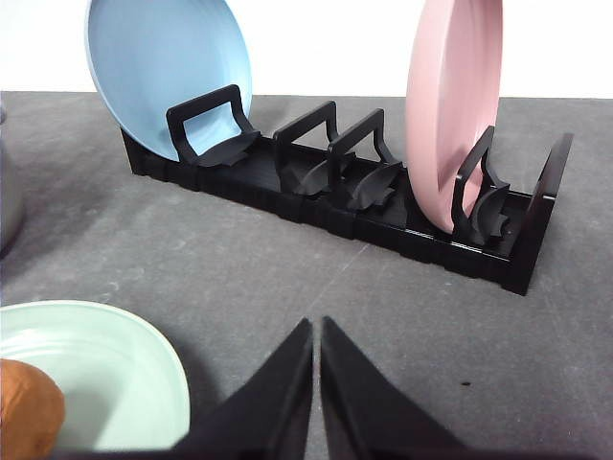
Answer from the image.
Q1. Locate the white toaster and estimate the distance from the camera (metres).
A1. White toaster not found.

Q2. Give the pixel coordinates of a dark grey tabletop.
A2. (288,259)

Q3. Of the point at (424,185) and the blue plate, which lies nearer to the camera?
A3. The point at (424,185).

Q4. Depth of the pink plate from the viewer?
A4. 0.362 m.

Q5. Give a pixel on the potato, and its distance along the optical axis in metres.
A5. (25,412), 0.184 m

